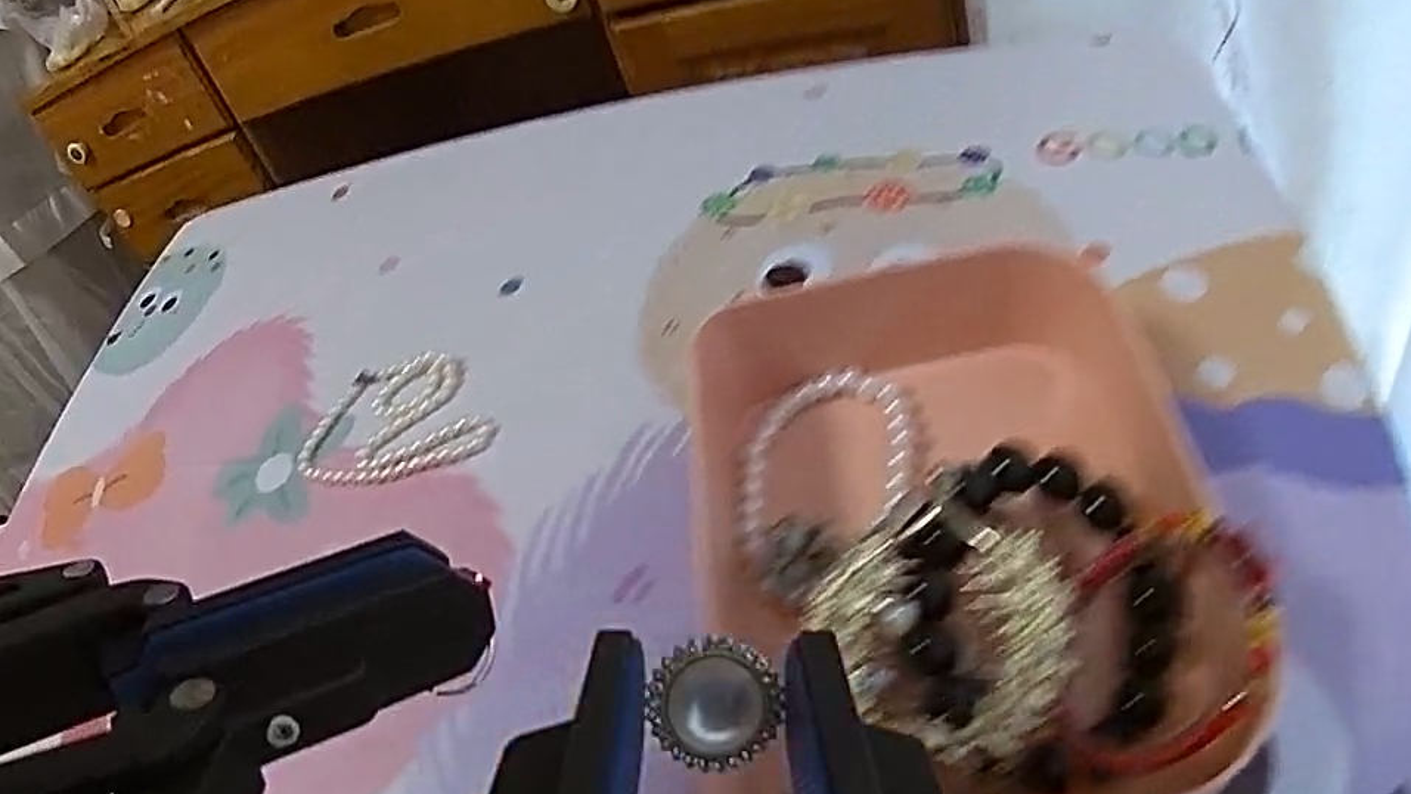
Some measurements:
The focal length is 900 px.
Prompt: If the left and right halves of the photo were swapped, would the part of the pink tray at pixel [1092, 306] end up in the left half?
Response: yes

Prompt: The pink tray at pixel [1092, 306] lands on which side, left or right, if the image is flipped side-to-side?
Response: left

